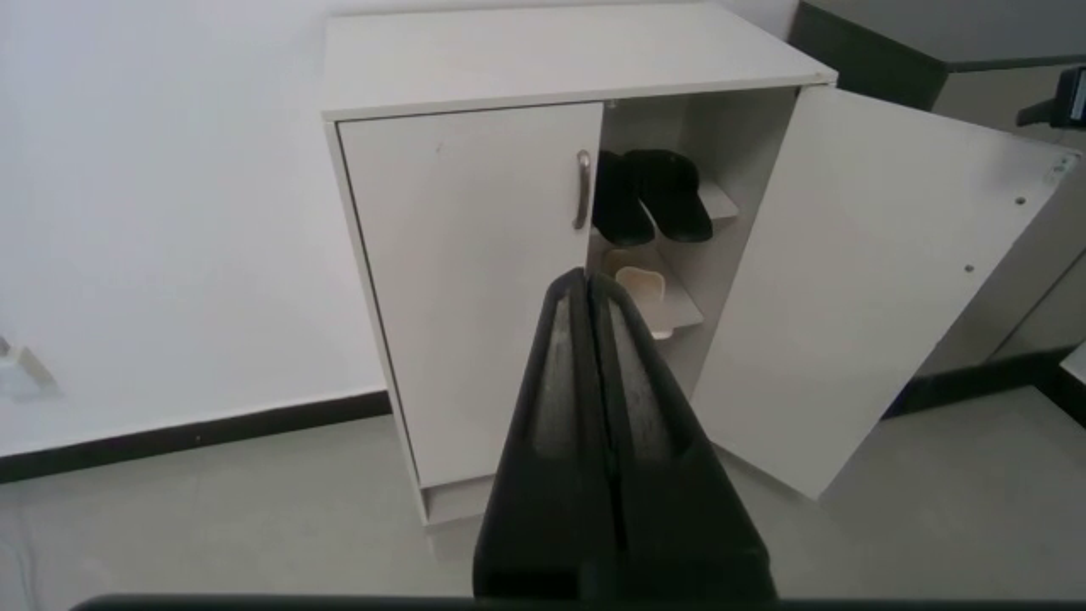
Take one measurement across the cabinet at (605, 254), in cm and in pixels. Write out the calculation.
True size ≈ 71.0 cm
Opposite edges: (360, 271), (1024, 227)
Apparent size = √((1024 − 360)² + (271 − 227)²) = 665 px
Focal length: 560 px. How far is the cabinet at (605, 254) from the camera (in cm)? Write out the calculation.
Distance = focal length × true size / apparent size = 560 × 71.0 / 665 = 59.8 cm
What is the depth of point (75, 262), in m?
0.833
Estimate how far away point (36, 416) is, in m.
1.010
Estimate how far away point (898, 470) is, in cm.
125.9
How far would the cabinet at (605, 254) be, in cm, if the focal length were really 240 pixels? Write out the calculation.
Distance = focal length × true size / apparent size = 240 × 71.0 / 665 = 25.6 cm
